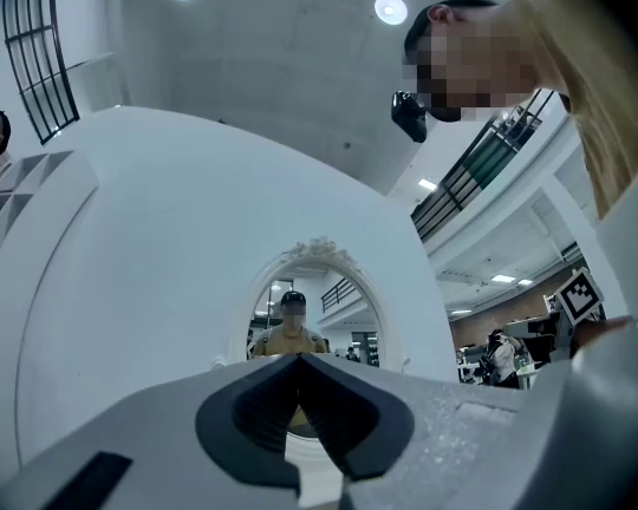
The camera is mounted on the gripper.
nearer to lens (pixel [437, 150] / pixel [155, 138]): Pixel [155, 138].
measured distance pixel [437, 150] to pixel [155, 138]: 5.548 m.
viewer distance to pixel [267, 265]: 0.576 m.
